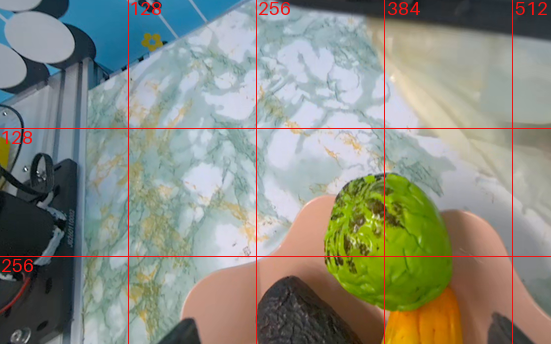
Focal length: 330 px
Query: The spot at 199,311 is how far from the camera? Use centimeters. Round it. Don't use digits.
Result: Twenty-three centimetres
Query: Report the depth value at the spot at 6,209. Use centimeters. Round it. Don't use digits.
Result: Thirty-six centimetres
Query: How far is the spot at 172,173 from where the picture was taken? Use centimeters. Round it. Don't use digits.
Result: Thirty-nine centimetres
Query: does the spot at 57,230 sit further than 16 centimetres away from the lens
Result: Yes
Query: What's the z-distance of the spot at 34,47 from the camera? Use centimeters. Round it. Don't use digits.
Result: Fifty-seven centimetres
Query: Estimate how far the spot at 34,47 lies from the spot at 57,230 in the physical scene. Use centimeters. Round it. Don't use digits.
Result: Thirty-three centimetres
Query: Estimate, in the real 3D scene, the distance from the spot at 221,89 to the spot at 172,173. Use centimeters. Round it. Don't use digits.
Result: Eleven centimetres
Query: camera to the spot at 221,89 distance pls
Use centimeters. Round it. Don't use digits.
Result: Forty-three centimetres
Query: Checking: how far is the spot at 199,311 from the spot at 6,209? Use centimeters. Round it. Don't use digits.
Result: Twenty-four centimetres
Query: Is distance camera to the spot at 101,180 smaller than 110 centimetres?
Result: Yes
